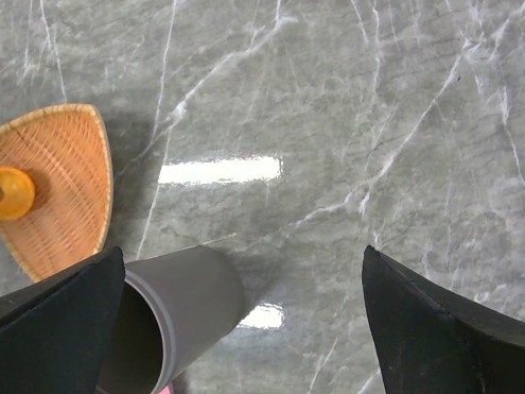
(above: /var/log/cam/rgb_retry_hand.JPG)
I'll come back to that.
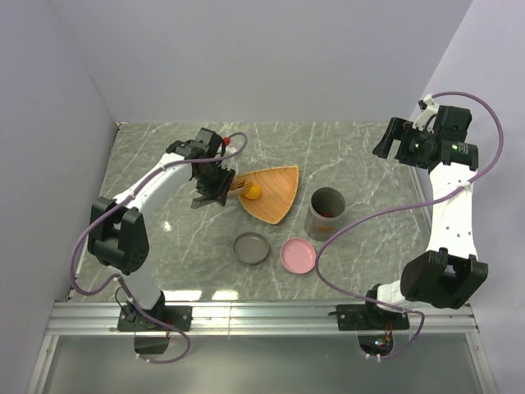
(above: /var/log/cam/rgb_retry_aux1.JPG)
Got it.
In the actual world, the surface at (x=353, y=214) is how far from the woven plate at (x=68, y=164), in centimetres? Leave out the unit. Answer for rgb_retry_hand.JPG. 32.9
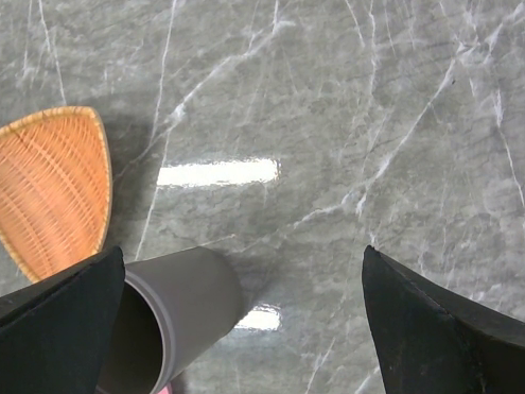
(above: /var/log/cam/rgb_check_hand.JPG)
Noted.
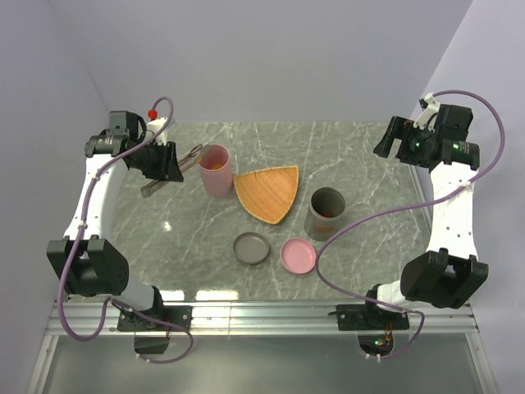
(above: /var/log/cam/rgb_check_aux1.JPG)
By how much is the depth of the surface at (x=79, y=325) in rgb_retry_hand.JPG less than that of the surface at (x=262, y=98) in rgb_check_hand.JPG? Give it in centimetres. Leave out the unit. 31.6
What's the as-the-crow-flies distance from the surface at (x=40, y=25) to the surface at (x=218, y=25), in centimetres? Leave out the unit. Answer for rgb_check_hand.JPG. 23.9
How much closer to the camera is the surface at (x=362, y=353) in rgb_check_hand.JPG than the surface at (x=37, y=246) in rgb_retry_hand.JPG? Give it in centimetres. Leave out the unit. 9.1
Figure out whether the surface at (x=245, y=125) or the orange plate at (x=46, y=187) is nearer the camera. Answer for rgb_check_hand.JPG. surface at (x=245, y=125)
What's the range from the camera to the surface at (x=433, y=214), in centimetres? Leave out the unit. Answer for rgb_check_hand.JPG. 38.3
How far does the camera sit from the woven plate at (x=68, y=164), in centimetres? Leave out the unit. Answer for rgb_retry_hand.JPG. 48.3
